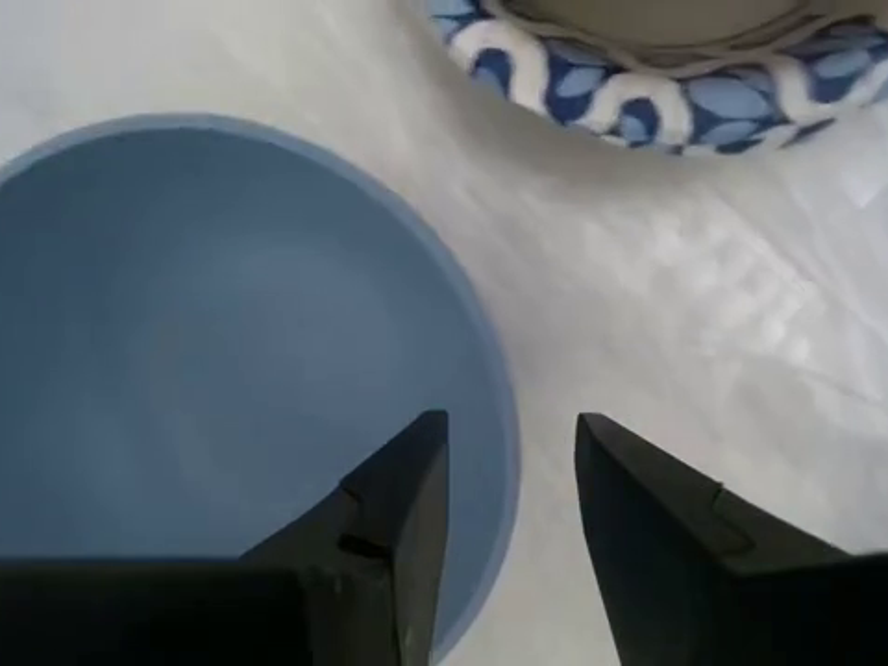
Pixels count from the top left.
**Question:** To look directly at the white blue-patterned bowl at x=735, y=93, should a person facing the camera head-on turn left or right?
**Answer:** left

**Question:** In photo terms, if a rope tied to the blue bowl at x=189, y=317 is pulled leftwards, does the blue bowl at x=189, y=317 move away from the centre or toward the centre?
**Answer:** away from the centre

